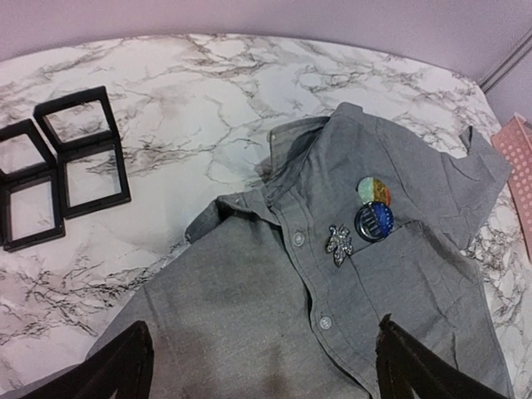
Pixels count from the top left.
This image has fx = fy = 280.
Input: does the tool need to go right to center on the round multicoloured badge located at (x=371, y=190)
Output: yes
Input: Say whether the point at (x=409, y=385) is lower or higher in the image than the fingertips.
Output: lower
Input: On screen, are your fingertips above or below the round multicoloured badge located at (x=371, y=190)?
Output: below
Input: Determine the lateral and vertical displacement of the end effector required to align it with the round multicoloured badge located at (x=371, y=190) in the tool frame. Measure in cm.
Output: 12.1 to the right and 3.7 down
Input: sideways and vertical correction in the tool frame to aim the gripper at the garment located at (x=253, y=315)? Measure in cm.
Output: 0.9 to the left and 9.2 down
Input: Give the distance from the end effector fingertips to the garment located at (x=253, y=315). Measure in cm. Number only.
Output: 13.0
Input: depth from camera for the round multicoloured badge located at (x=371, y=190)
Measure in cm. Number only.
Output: 30.5
